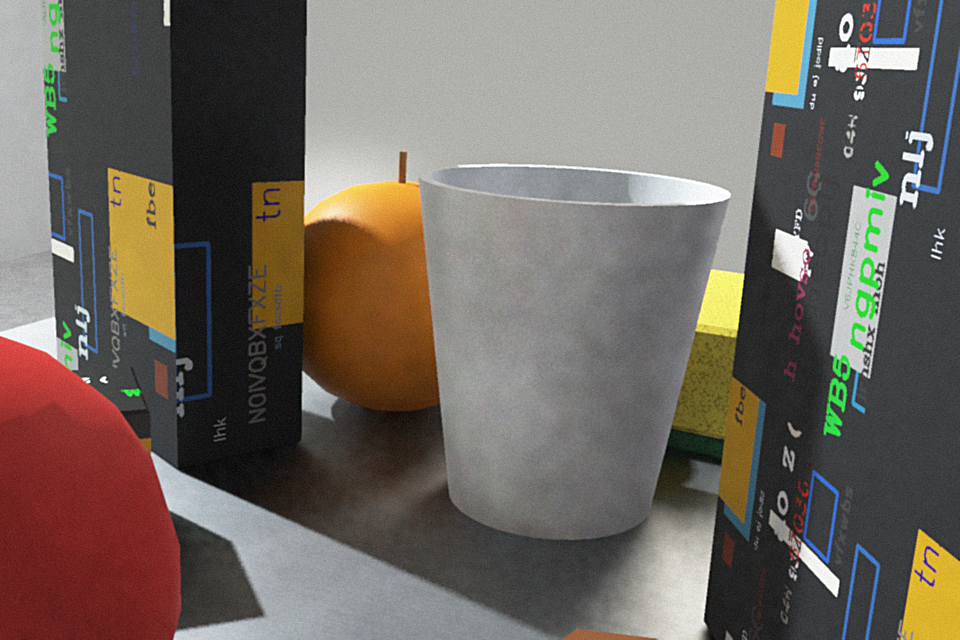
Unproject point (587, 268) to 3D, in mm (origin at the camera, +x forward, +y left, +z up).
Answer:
(236, -24, 11)

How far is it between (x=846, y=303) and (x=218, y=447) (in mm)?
190

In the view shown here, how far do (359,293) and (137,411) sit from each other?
90 millimetres

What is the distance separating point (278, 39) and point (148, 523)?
17.5 cm

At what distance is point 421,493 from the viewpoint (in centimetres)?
28.5

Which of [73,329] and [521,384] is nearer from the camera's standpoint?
[521,384]

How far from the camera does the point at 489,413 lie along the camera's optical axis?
0.256 metres

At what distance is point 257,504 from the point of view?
0.273 metres

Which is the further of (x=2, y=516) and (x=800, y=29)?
(x=800, y=29)

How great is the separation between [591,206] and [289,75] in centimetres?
10.4

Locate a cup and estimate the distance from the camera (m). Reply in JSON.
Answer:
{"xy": [562, 336], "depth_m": 0.242}

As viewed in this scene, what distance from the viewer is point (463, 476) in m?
0.270

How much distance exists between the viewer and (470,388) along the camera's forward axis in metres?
0.258

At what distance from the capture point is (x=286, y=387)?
0.309 metres

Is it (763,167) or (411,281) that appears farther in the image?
(411,281)

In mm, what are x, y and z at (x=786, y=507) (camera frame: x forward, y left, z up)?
(187, -54, -33)

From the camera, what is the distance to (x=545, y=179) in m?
0.303

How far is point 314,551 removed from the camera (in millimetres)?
249
